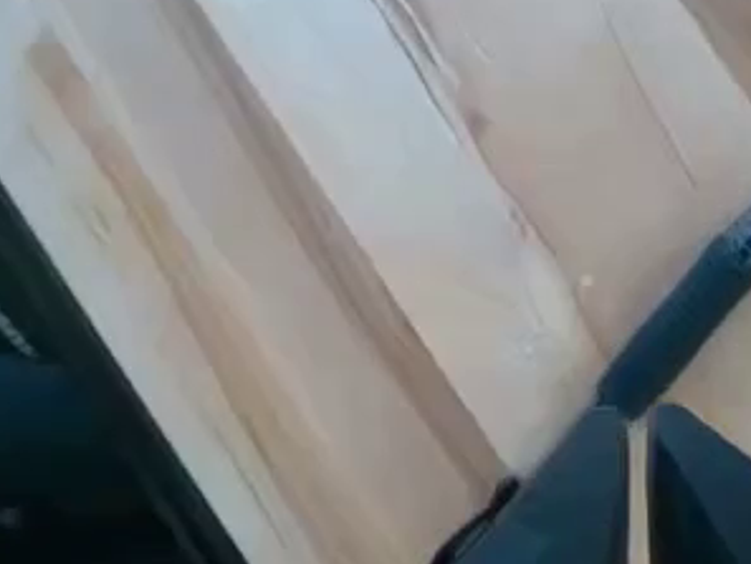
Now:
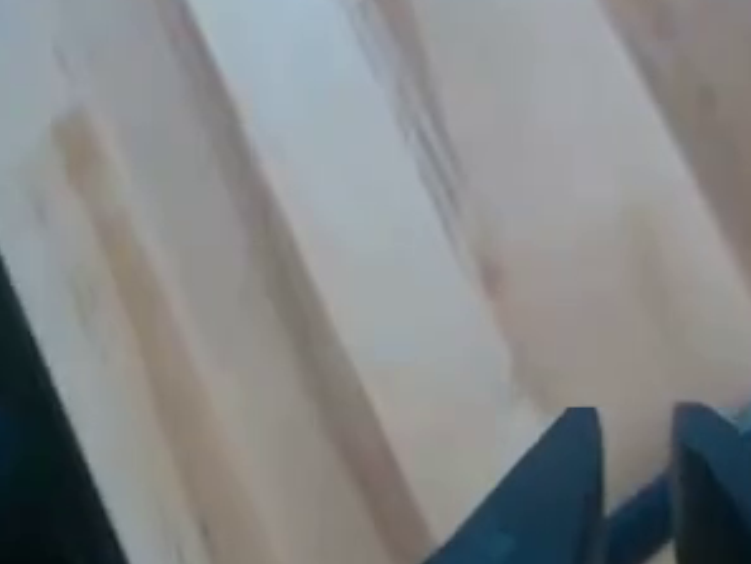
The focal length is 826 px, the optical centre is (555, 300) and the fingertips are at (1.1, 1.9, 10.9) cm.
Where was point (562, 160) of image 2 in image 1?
out of view
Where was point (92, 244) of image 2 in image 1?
[92, 169]
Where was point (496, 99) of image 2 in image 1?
out of view
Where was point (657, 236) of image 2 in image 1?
[635, 45]
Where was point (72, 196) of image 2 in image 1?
[63, 123]
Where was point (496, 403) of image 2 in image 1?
[501, 254]
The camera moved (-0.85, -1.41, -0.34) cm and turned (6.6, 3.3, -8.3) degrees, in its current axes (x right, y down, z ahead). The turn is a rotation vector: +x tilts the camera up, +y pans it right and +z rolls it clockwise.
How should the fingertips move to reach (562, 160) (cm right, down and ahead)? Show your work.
Match in image 1: out of view, so can't triangulate
Estimated depth ≈ 16.4 cm
Right of the camera = (x - centre x) · depth / focal length = (562 - 555) · 16.4 / 826 = 0.1 cm
Down from the camera = (y - centre y) · depth / focal length = (160 - 300) · 16.4 / 826 = -2.8 cm
Offset = (right, down, depth) - fingertips = (0.1, -2.8, 16.4) - (1.1, 1.9, 10.9) = (-1.0, -4.7, 5.5) cm
Is that point where the fingertips would close? no
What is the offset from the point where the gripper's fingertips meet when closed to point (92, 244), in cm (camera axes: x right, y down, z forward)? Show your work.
Match in image 1: (92, 169)
Lens distortion: small
With the camera's turn undone = (92, 169) rotated by (-6.6, -3.3, 8.3) degrees = (53, 192)
Disparity in y = 192 - 244 = -52 px
Pixels from centre = 192 - 300 = -108 px
Depth = (focal length · move down - pixels from centre · move ahead) / disparity = (826 · (-1.41) - (-108) · (-0.34)) / (-52) = (-1164.66 - 36.72) / (-52) = -1201.38 / (-52) = 23.1 cm
Right of the camera ≈ -13.1 cm
Down from the camera ≈ -1.6 cm
Offset = (right, down, depth) - fingertips = (-13.1, -1.6, 23.1) - (1.1, 1.9, 10.9) = (-14.2, -3.5, 12.2) cm
Is that point where the fingertips would close? no
